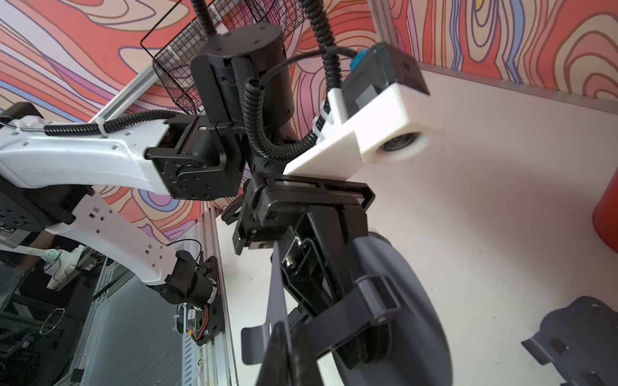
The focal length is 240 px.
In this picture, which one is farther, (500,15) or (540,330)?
(500,15)

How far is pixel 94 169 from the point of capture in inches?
9.46

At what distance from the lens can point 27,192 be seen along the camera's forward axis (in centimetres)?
26.0

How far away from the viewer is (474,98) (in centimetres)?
52.8

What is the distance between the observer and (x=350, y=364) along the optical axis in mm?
125

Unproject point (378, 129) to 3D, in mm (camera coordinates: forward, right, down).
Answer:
(116, 32, -27)

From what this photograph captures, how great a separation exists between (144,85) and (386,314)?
2.212 feet

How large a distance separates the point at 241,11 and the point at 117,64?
0.306 meters

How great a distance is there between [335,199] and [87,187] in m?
0.381

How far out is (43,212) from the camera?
27.9 cm

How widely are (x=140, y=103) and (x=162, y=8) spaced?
0.685 ft

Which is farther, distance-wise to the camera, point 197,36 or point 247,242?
point 197,36

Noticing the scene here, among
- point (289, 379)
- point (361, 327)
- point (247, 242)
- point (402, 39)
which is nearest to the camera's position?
point (289, 379)

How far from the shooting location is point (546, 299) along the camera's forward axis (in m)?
0.301

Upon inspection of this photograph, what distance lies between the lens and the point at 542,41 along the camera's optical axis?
1.483 feet

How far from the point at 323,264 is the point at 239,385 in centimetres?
40.5

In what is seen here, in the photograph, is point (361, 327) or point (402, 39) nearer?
point (361, 327)

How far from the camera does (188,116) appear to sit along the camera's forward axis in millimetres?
256

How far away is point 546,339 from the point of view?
25.7 centimetres

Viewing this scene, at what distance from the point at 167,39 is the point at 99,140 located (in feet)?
1.401

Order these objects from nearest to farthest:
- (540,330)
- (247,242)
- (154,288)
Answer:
(247,242) < (540,330) < (154,288)

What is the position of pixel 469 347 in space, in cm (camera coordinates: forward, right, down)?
(30.6, 19.5, 17.7)

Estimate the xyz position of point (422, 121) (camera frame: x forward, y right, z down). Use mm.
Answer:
(114, 51, -30)
